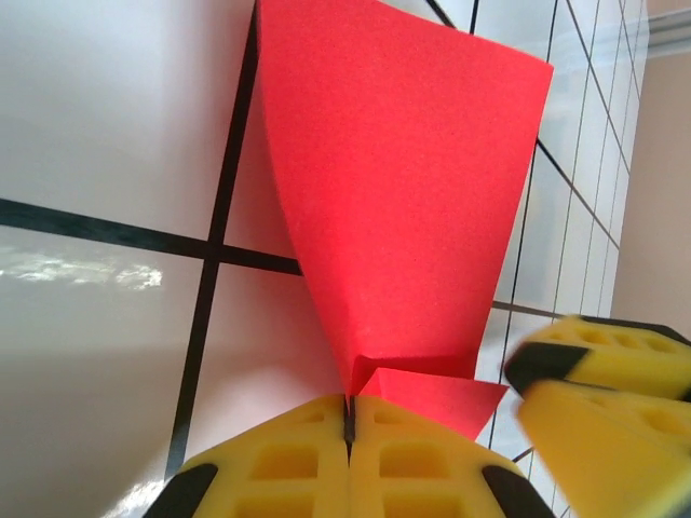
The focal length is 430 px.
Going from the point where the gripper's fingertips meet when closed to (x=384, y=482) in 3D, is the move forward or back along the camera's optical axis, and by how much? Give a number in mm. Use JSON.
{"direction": "back", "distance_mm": 35}

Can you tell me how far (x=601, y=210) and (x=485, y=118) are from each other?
1.261 feet

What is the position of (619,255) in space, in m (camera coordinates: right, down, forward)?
(0.398, -0.009, 0.612)

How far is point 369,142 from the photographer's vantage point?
11.2 cm

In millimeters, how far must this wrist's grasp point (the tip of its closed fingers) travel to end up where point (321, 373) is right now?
31

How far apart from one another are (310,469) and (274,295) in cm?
4.7

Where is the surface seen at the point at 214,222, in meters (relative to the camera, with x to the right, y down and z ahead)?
(-0.028, -0.008, 0.092)

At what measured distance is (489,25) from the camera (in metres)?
0.19

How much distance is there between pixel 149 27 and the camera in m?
0.08

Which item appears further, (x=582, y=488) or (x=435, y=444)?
(x=582, y=488)

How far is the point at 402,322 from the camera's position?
12.8cm

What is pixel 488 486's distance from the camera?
0.06m

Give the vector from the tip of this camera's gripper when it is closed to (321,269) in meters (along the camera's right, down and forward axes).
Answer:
(-0.007, -0.032, 0.020)

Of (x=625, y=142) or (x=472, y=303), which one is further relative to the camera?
(x=625, y=142)

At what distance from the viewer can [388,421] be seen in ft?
0.26

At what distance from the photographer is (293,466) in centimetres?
7.1

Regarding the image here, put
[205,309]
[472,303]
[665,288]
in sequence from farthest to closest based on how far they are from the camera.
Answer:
1. [665,288]
2. [472,303]
3. [205,309]

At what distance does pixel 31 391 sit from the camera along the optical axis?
0.07 meters

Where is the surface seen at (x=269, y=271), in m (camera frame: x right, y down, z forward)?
(-0.018, 0.002, 0.105)

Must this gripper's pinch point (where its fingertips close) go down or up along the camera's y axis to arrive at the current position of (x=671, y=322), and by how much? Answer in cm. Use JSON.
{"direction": "down", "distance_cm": 4.8}

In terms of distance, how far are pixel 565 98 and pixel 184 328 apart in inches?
11.78

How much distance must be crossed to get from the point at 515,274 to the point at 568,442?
0.15 metres

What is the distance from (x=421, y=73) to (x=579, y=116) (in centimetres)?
26.8

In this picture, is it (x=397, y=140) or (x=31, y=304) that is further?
(x=397, y=140)

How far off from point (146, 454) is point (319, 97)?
8.8 cm

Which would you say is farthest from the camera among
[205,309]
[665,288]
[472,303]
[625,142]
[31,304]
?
[665,288]

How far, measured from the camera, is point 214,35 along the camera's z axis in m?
0.09
